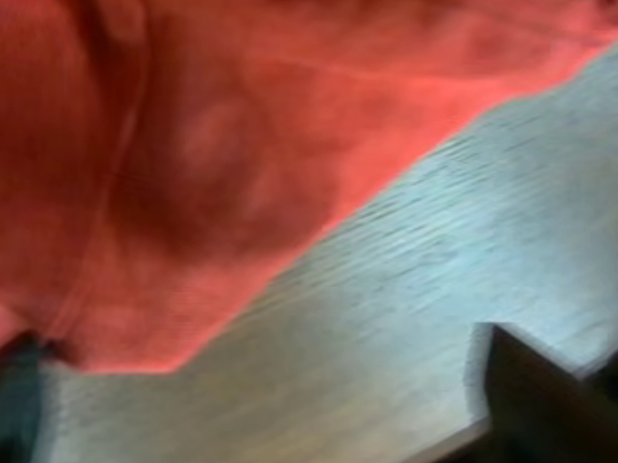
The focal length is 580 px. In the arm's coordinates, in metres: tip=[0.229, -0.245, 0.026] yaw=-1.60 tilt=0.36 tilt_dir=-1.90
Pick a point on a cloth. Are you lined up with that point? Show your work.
Cloth: at (89, 50)
Going straight down, the gripper lands at: (215, 246)
Error right in the picture ≈ -0.017 m
Error up in the picture ≈ 0.043 m
Picture right, in the arm's axes = (cos(yaw), sin(yaw)) = (cos(-1.60), sin(-1.60)) = (-0.029, -1.000)
Picture up, in the arm's axes = (-sin(yaw), cos(yaw)) = (1.000, -0.029)
Move = error right × picture right + error up × picture up = -0.017 × (-0.029, -1.000) + 0.043 × (1.000, -0.029) = (0.043, 0.016) m
Target = tip + move = (0.229, -0.245) + (0.043, 0.016) = (0.272, -0.229) m
Distance to move = √(0.043² + 0.016²) = 0.046 m
Lined up (within 0.02 m)? 0.046 ≥ 0.02, so no
